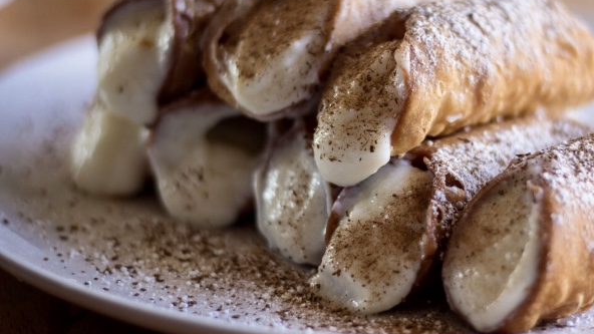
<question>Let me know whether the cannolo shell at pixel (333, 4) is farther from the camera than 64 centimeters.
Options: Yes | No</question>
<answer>No</answer>
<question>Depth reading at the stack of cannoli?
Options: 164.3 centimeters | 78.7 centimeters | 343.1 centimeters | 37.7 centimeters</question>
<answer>37.7 centimeters</answer>
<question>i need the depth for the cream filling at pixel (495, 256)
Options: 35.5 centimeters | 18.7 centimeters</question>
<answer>35.5 centimeters</answer>
